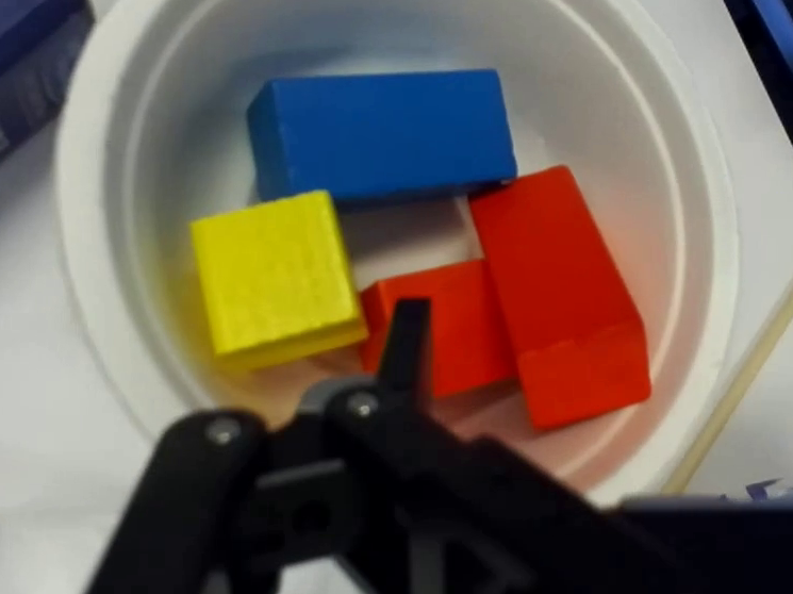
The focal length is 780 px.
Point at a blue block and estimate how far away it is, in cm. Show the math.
Location: (386, 132)
Edge pixels: (250, 143), (510, 131)
Span in pixels = sqrt((510 - 250)^2 + (143 - 131)^2) = 260 px
True span: about 6.5 cm
Distance from the camera = focal length * true span / span in pixels = 780 * 6.5 / 260 = 19.5 cm
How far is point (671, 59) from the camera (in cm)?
20.6
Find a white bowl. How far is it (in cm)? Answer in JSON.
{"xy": [96, 203], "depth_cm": 14.3}
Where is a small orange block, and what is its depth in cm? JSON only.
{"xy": [463, 332], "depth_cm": 18.4}
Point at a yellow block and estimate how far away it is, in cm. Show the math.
Location: (276, 278)
Edge pixels: (252, 207), (292, 361)
Span in pixels = sqrt((292 - 252)^2 + (361 - 207)^2) = 159 px
True span: about 3.5 cm
Distance from the camera = focal length * true span / span in pixels = 780 * 3.5 / 159 = 17.2 cm
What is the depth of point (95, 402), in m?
0.183
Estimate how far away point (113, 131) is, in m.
0.149
